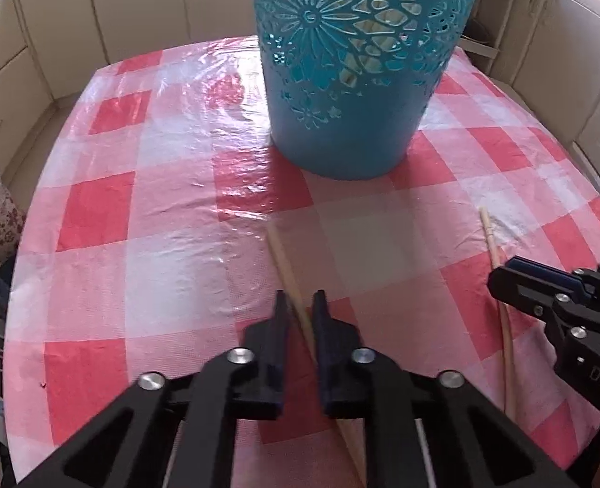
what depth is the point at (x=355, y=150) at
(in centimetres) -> 15.2 centimetres.
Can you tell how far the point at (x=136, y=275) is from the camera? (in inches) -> 5.2 inches.
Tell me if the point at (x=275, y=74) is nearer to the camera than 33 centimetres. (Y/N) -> Y.
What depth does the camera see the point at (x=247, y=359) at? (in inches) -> 3.1 inches.
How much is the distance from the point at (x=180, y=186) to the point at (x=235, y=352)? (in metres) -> 0.118 metres.
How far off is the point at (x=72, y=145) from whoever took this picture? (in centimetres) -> 17.3 centimetres.
